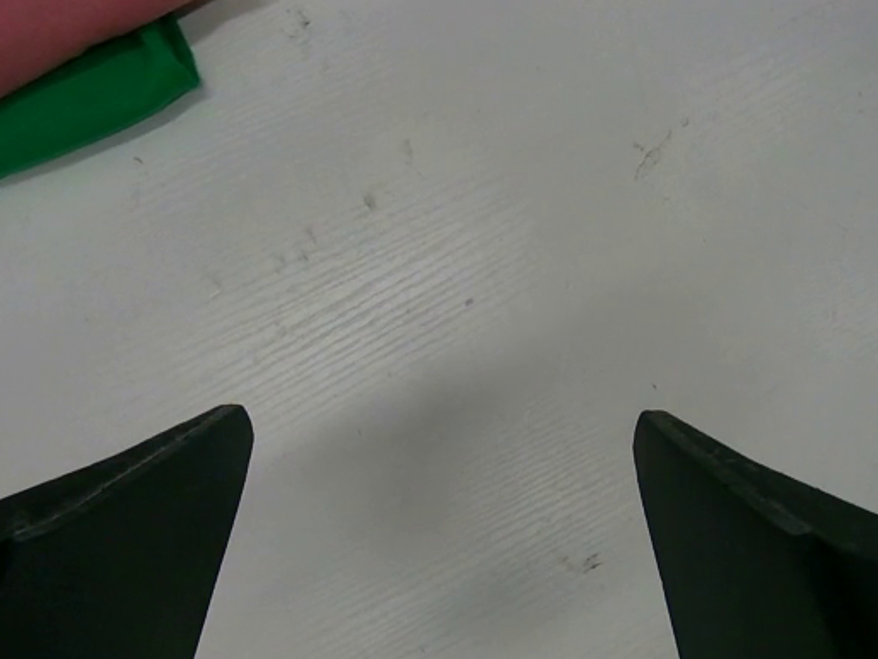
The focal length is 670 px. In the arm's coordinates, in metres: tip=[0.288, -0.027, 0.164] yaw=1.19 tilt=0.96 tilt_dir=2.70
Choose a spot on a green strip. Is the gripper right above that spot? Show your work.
Green strip: pixel (64, 115)
Spot straight below the gripper: (427, 410)
Gap right in the picture ≈ -0.150 m
Gap up in the picture ≈ 0.119 m
Picture right, in the arm's axes = (cos(yaw), sin(yaw)) = (cos(1.19), sin(1.19)) = (0.372, 0.928)
Picture up, in the arm's axes = (-sin(yaw), cos(yaw)) = (-0.928, 0.372)
Move = gap right × picture right + gap up × picture up = -0.150 × (0.372, 0.928) + 0.119 × (-0.928, 0.372) = (-0.166, -0.095) m
Target = tip + move = (0.288, -0.027) + (-0.166, -0.095) = (0.122, -0.122) m
Length of the move = √((-0.166)² + (-0.095)²) = 0.191 m
Lined up (within 0.02 m)? 0.191 ≥ 0.02, so no
